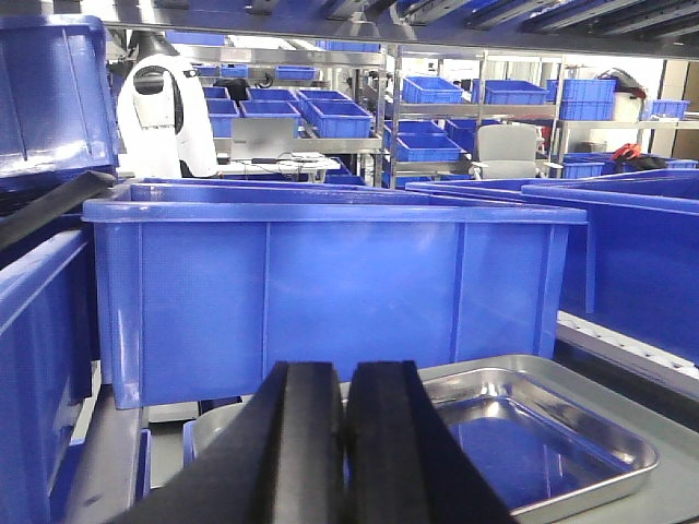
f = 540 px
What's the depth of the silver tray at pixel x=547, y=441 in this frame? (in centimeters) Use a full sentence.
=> The range from the camera to the silver tray at pixel x=547, y=441 is 44 centimeters.
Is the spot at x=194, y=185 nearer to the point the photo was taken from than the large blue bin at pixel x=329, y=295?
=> Nope.
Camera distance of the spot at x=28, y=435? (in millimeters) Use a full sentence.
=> The range from the camera to the spot at x=28, y=435 is 302 millimeters.
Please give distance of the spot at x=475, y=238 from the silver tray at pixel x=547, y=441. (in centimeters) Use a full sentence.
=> The distance of the spot at x=475, y=238 from the silver tray at pixel x=547, y=441 is about 20 centimeters.
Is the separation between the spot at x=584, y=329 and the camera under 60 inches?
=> Yep.
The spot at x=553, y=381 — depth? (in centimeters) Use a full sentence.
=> From the viewpoint of this photo, the spot at x=553, y=381 is 51 centimeters away.
